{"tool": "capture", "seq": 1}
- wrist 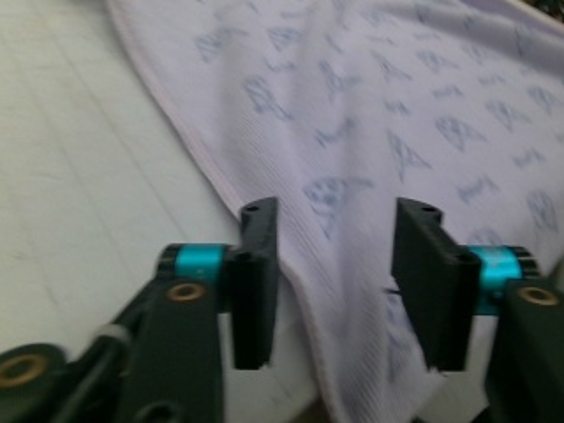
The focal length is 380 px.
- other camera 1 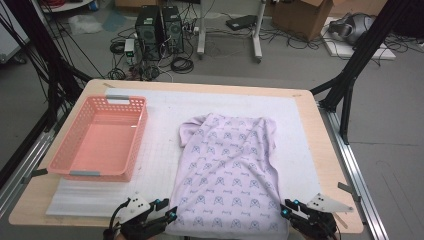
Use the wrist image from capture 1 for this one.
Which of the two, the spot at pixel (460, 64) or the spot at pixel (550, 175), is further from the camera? the spot at pixel (460, 64)
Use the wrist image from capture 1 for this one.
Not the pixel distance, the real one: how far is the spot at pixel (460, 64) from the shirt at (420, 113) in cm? 9.2 centimetres
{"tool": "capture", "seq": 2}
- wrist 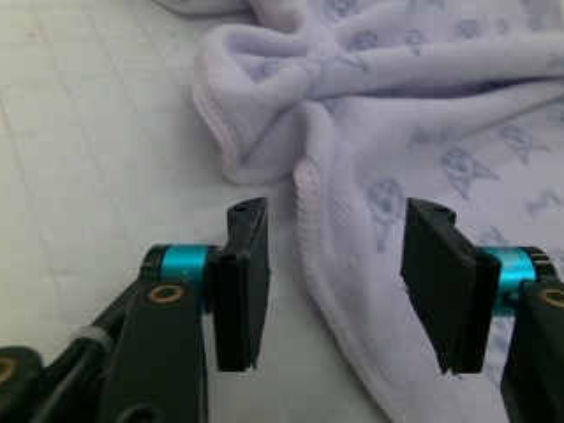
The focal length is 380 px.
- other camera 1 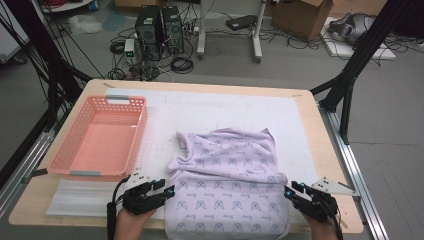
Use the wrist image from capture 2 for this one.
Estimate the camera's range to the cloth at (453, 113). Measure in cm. 17.0 centimetres
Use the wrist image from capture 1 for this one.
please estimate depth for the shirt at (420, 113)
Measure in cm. 20.6 centimetres
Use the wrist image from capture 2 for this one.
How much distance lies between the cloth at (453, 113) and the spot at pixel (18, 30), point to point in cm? 18.3 centimetres
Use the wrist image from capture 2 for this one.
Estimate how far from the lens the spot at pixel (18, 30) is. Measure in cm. 15.3 centimetres
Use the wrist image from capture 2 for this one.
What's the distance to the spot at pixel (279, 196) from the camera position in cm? 12.5 centimetres
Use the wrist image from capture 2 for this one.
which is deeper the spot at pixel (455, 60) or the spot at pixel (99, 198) the spot at pixel (455, 60)
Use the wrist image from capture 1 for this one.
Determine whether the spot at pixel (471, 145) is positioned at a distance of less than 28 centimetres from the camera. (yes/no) yes
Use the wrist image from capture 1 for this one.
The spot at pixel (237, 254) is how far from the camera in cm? 7.4 centimetres
